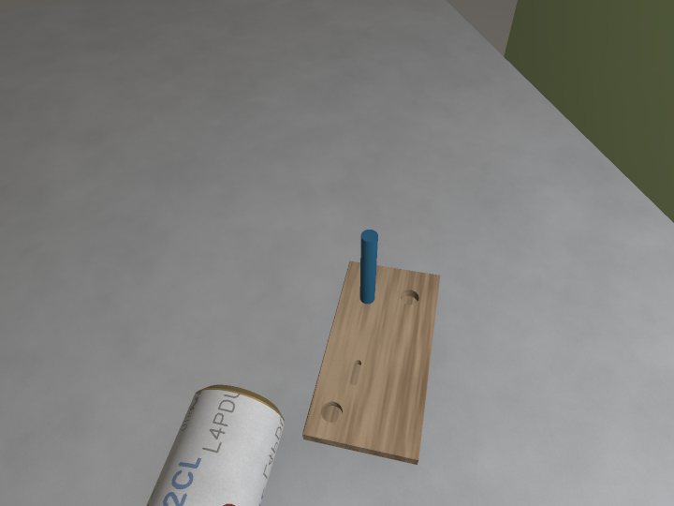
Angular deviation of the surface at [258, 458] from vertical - 31°
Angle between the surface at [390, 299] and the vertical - 90°
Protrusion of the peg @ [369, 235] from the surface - 7 cm
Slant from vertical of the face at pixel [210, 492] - 72°
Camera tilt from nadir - 41°
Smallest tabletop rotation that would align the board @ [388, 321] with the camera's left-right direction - 77°
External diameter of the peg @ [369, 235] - 1 cm
